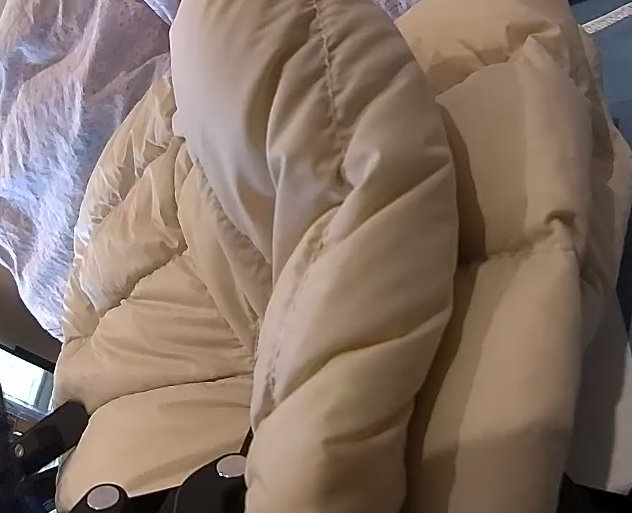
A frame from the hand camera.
Prompt: How far off is the spot at (253, 29) from whoever took this picture?
Response: About 63 mm from the camera.

Prompt: From the camera's point of view, which is nearer: the spot at (544, 119) or the spot at (5, 341)?
Response: The spot at (544, 119) is nearer the lens.

Prompt: Could you estimate how much farther the spot at (607, 329) is from the camera than the spot at (261, 146)?
Response: It's 46 mm deeper.

Prompt: distance camera the spot at (330, 230)
Response: That's 58 mm.

Prompt: The spot at (5, 341) is how far from the spot at (242, 173)?
Response: Best guess: 1300 mm.

Prompt: How much distance lies between the spot at (261, 146) and the spot at (607, 329), point to point?
Response: Around 117 mm.

Prompt: Would you say the spot at (242, 173) lies more than 50 mm from where the camera is? Return a boolean.
Response: True

Prompt: What is the distance between the spot at (544, 119) and the spot at (253, 29), measured point to point?
Response: roughly 49 mm

